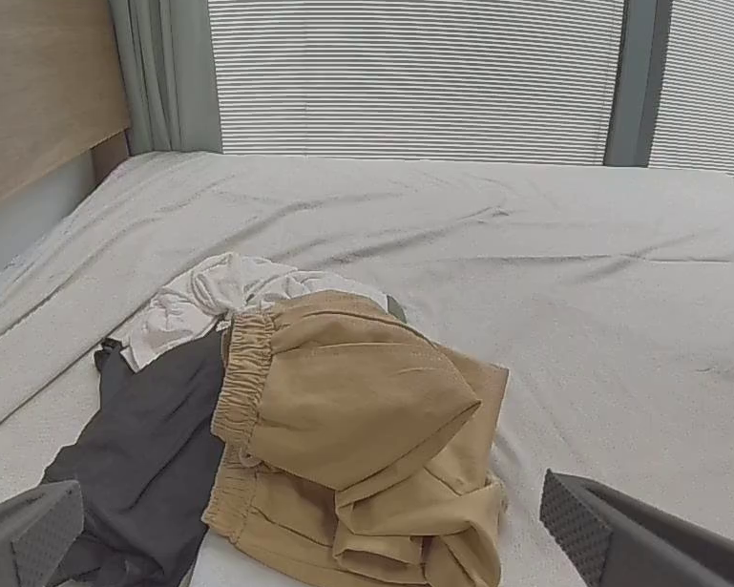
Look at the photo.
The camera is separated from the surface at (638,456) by 0.46 m.
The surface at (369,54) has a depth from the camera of 1.37 m.
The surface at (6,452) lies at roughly 0.39 m from the camera.
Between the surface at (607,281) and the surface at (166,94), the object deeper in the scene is the surface at (166,94).
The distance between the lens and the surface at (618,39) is 1.43 m.
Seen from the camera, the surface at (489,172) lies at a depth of 1.32 m.
